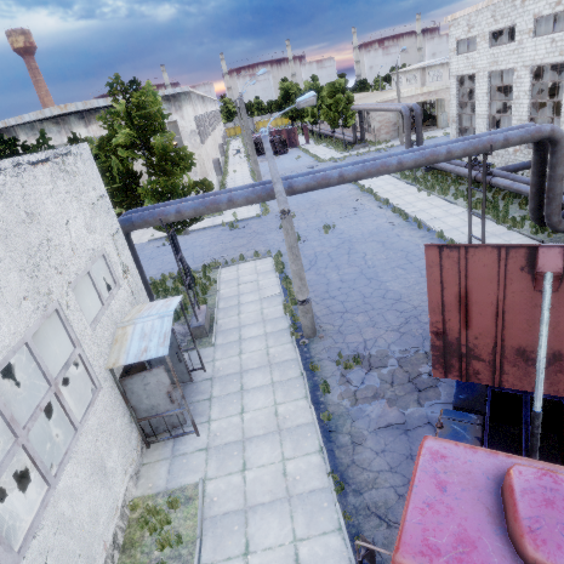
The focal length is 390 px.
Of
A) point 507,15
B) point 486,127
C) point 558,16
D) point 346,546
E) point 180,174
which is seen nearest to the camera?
point 346,546

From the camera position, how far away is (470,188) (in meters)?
16.0

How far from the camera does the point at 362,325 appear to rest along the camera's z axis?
14403 millimetres

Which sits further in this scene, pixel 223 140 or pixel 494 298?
pixel 223 140

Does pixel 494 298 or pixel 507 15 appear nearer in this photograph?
pixel 494 298

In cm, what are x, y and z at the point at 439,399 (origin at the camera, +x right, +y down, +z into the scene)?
(429, 318, 1048)

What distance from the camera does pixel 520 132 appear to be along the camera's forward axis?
46.1 feet

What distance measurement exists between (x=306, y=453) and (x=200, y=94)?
4101 cm

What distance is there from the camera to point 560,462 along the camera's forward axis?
8213 millimetres

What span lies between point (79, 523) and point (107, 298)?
5507 millimetres

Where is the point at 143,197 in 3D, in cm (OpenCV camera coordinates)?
(-604, -374, 1710)

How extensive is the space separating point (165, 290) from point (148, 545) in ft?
42.9

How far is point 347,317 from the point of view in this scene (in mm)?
15113

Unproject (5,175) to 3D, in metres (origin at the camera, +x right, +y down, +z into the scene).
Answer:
(-5.34, -2.07, 7.60)

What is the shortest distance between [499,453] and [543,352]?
1493 millimetres

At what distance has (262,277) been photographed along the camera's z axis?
2009 centimetres

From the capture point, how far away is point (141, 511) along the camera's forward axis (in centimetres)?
940

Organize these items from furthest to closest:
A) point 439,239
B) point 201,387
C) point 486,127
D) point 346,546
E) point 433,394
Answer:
point 486,127 → point 439,239 → point 201,387 → point 433,394 → point 346,546

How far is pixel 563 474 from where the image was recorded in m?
4.07

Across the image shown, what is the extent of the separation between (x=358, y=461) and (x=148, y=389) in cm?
584

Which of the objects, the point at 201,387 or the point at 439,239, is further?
the point at 439,239

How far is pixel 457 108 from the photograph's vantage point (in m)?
33.1

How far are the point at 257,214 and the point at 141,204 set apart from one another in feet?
42.7
